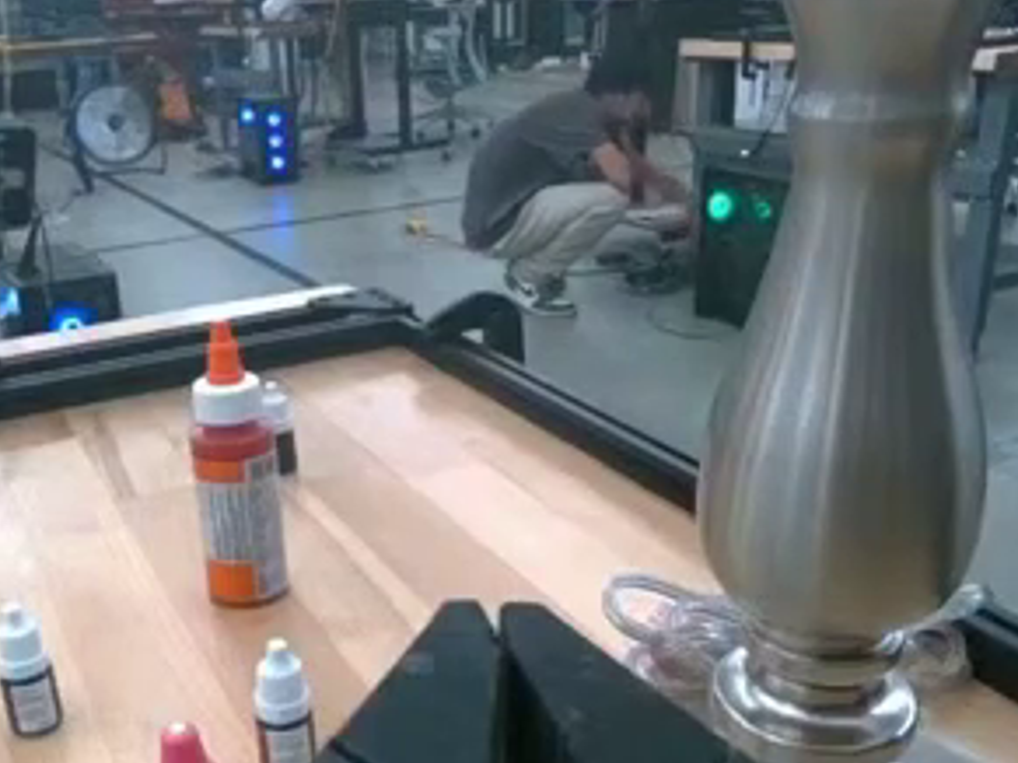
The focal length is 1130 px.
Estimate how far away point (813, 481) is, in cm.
22.9
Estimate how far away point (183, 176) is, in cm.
448.0
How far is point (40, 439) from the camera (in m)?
0.68
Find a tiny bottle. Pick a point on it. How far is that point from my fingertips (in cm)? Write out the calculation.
Where the fingertips would meet: at (484, 686), depth ≈ 10.9 cm
Tiny bottle: at (22, 666), depth ≈ 40.1 cm
Ahead = object depth - fingertip depth = 40.1 - 10.9 = 29.2 cm
Right of the fingertips ≈ -13.5 cm
Down from the fingertips ≈ 4.3 cm
Total distance = √(ahead² + right² + down²) = √(29.2² + (-13.5)² + 4.3²) = 32.5 cm
